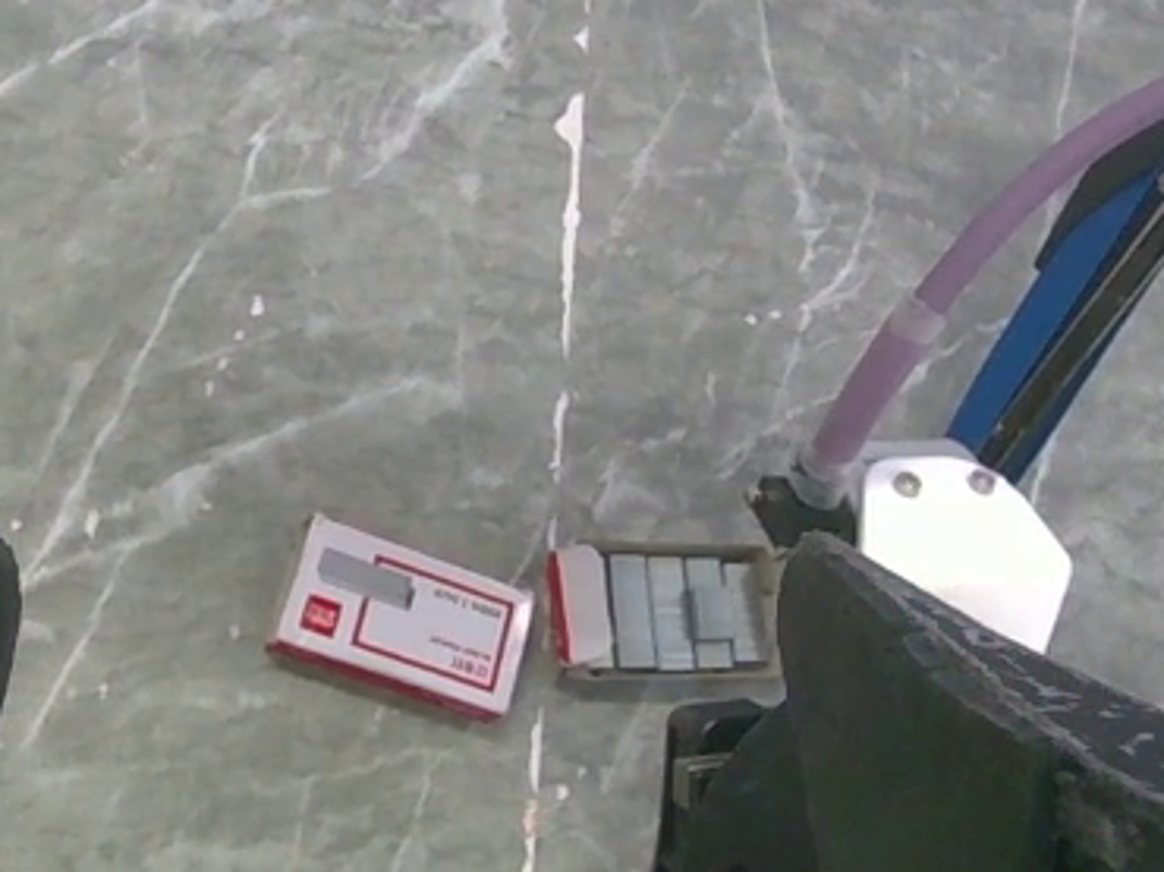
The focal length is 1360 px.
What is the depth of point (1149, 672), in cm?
48.2
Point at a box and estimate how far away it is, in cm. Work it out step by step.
Pixel: (407, 624)
Opposite edges: (293, 583), (521, 664)
Apparent span = √((521 − 293)² + (664 − 583)²) = 242 px
Real span ≈ 6.9 cm
Distance = focal length × real span / apparent span = 1360 × 6.9 / 242 = 38.8 cm
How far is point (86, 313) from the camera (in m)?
0.392
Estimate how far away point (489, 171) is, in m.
0.456
